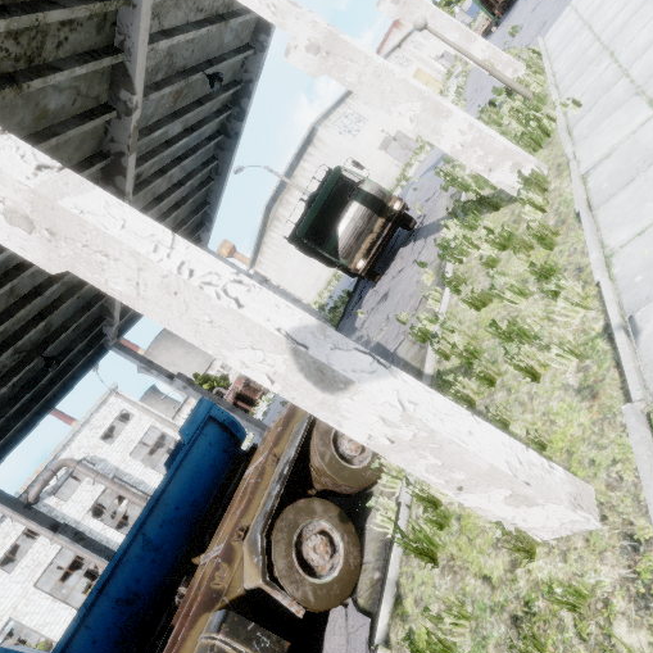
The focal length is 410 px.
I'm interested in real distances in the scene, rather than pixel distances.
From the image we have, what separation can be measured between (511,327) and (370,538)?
3.34m

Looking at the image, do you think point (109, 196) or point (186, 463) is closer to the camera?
point (109, 196)

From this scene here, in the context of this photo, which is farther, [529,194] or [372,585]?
[529,194]

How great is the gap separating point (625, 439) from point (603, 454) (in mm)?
192

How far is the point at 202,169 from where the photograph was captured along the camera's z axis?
51.9ft

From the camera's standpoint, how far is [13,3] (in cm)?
548

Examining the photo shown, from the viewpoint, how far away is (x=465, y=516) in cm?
418

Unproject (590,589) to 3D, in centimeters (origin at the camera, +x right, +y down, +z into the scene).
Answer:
(167, 167, 273)

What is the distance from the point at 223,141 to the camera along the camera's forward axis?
16.1 m

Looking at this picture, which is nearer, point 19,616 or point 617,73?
point 617,73

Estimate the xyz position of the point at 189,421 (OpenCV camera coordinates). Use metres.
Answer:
(-3.52, 2.40, 10.33)

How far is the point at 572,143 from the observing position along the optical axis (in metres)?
6.79

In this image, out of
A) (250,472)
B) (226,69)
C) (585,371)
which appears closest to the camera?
(585,371)

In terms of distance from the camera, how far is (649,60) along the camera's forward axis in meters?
5.96

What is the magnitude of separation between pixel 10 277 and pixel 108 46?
5.42 metres

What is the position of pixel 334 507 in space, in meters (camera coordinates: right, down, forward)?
(0.09, 2.47, 5.68)

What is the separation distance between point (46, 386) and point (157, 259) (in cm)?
1372

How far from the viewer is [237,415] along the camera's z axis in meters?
16.1

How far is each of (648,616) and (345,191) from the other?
14.8 m

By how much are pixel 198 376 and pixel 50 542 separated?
121 feet

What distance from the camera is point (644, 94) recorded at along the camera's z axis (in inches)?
220

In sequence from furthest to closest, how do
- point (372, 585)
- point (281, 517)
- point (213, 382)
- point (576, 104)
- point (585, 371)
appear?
point (213, 382) > point (576, 104) > point (281, 517) > point (372, 585) > point (585, 371)

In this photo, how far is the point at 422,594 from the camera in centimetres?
410
